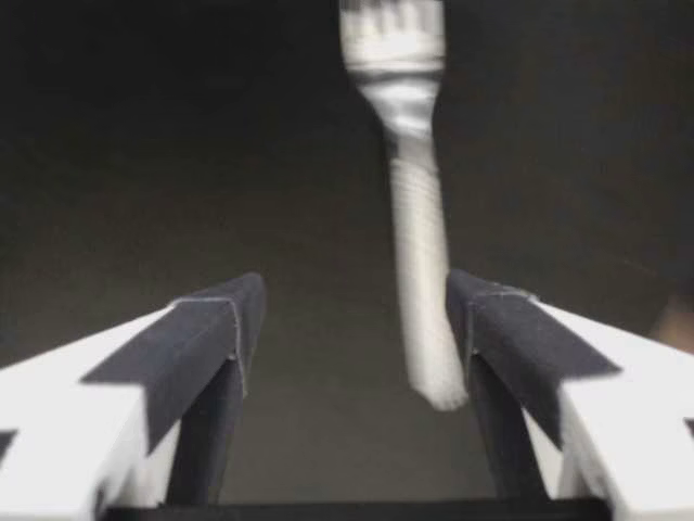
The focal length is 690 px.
**Does the photo show a handle? (Y/N)**
Y

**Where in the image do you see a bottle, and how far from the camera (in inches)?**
I can't find the bottle in this picture.

